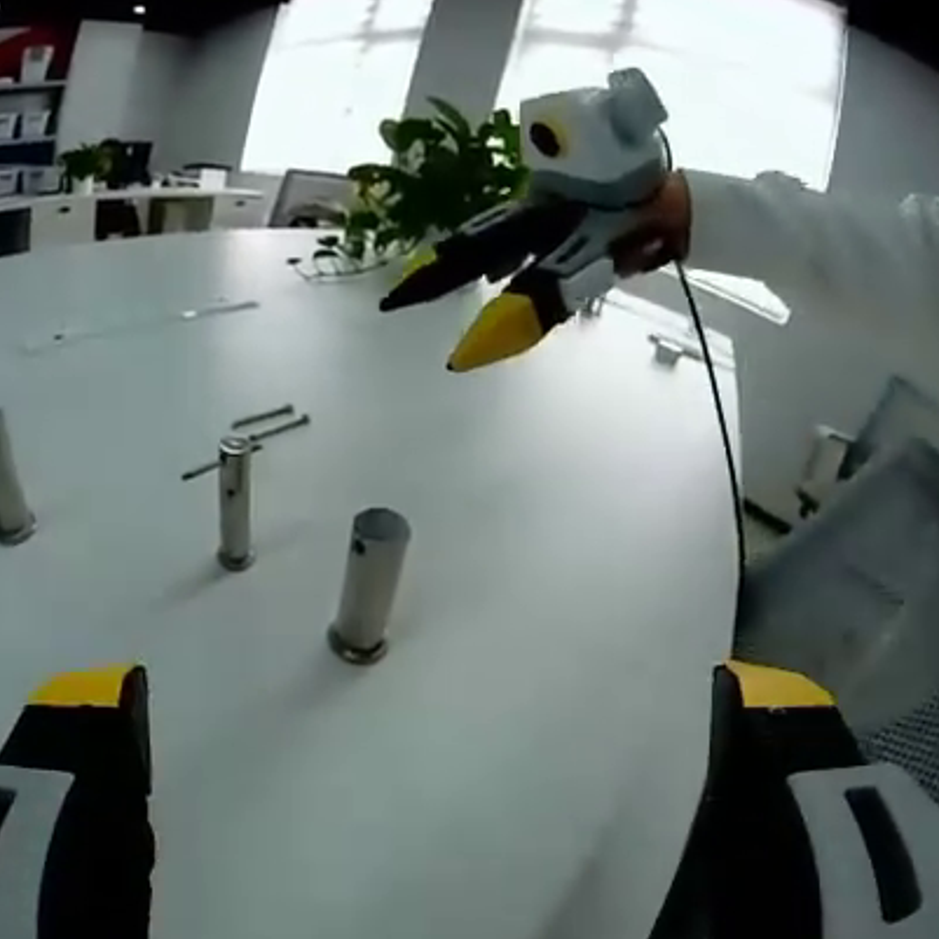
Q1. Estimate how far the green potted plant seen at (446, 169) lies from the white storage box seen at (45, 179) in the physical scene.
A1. 4810 millimeters.

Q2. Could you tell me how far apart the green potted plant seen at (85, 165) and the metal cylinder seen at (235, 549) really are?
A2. 3400 millimeters.

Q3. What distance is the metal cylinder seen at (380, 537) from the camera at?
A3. 160 millimeters.

